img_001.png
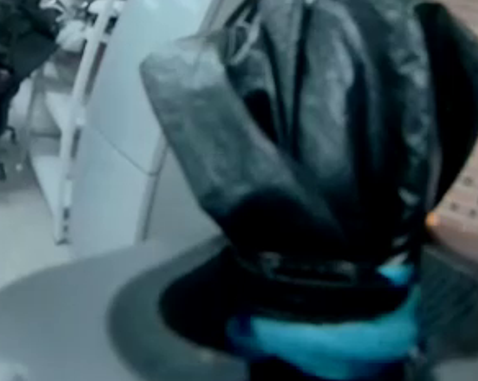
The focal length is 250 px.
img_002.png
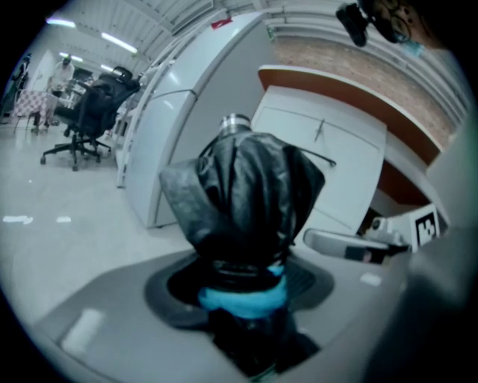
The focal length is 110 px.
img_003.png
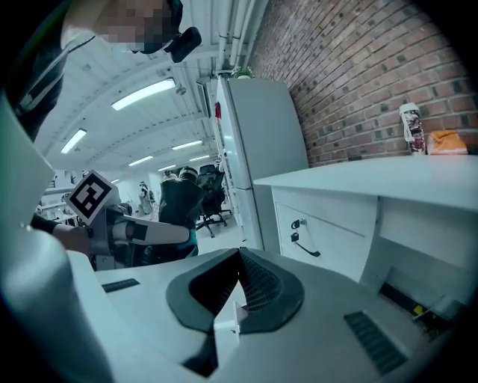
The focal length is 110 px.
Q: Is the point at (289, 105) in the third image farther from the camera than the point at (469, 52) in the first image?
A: yes
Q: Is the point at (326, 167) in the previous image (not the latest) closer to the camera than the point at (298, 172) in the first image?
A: no
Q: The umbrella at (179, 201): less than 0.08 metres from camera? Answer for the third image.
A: no
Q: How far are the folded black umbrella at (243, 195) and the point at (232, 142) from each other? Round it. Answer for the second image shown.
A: around 0.05 metres
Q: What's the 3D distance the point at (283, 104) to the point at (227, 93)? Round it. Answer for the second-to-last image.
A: around 0.43 metres
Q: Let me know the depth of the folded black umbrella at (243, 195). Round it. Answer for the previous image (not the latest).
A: around 0.08 metres
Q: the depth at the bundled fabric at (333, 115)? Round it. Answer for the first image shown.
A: around 0.07 metres
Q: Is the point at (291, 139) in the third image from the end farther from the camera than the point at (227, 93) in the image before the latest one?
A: no
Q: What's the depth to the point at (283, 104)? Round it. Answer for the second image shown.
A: around 0.23 metres
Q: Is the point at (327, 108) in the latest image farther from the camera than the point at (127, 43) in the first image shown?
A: no
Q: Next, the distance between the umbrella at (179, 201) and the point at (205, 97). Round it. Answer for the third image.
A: around 2.67 metres
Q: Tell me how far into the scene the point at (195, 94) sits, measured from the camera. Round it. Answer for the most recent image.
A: around 2.00 metres
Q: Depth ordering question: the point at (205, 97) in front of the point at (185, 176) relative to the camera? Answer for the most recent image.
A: no
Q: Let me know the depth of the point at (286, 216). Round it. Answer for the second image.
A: around 0.08 metres
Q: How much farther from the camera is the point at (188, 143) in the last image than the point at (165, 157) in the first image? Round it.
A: 2.73 metres
